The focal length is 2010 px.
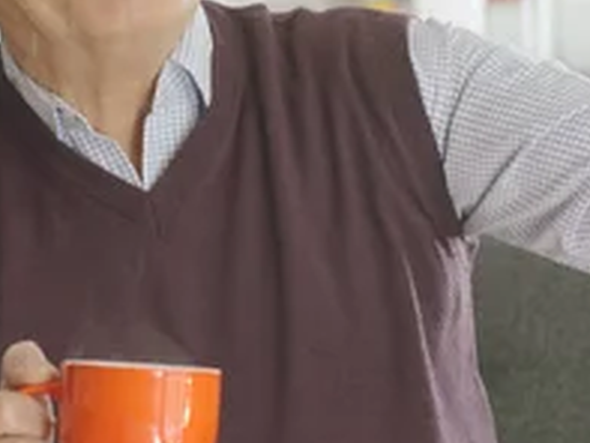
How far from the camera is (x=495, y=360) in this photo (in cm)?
173

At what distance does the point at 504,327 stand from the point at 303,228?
1.17ft

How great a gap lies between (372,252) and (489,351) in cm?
33

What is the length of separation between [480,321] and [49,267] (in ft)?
1.51

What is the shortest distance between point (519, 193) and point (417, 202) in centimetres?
7

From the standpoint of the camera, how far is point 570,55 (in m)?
4.30

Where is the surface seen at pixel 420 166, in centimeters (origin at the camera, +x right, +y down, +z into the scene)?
(9, -4, 147)

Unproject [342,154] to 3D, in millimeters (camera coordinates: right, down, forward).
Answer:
(35, -49, 1457)

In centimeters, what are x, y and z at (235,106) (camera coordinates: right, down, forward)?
(-4, -8, 147)

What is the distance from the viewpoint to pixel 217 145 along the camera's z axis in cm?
145

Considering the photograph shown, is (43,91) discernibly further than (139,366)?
Yes

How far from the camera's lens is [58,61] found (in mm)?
1475

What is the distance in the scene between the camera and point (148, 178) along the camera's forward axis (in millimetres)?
1459

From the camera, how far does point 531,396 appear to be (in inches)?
68.1

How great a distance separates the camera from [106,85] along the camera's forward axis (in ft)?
4.83

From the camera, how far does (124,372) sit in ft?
3.33

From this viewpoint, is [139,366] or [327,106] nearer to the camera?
[139,366]

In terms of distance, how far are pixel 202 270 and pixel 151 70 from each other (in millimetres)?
163

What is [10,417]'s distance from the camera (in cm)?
104

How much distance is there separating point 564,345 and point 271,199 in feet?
1.31
